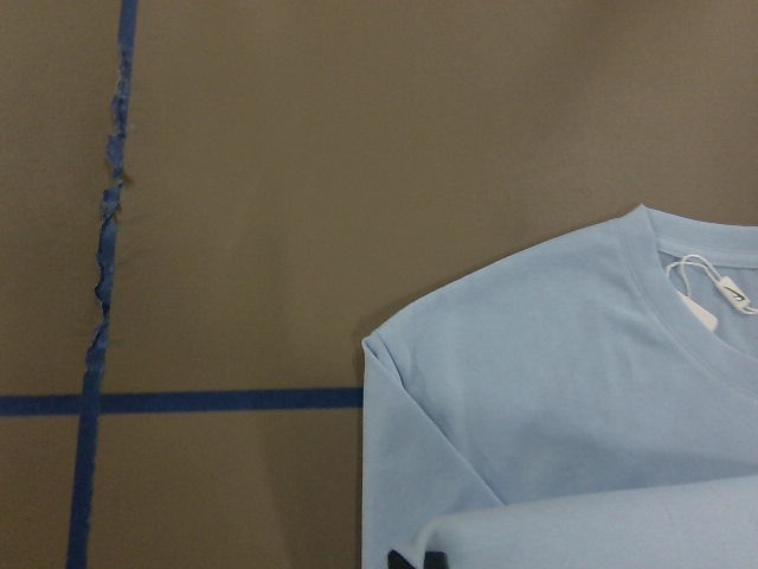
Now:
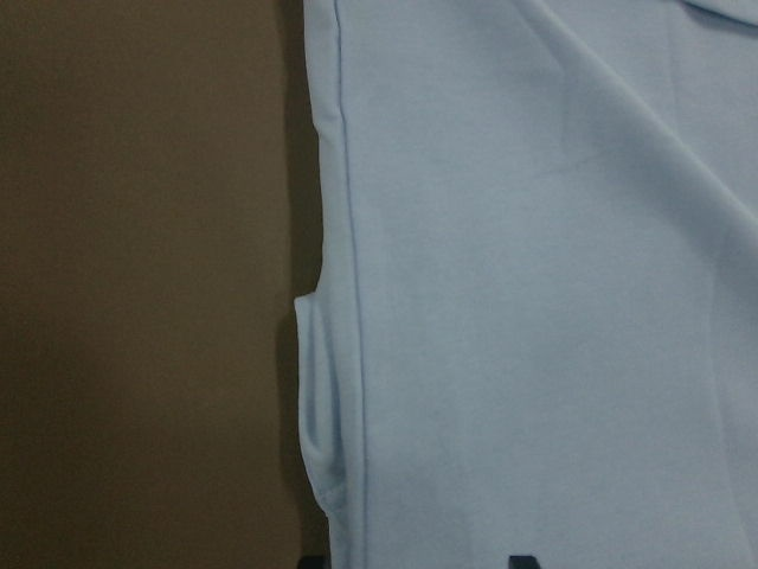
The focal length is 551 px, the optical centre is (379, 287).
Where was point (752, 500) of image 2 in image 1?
out of view
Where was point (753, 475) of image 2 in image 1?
out of view
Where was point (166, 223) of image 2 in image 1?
out of view
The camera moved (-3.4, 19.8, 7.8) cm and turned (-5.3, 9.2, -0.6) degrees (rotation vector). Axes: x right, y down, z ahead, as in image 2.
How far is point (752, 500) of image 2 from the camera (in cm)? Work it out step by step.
Same point in image 1: out of view, so can't triangulate
Estimated depth ≈ 19.7 cm
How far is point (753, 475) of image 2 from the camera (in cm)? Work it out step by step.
Same point in image 1: out of view, so can't triangulate
Estimated depth ≈ 19.8 cm
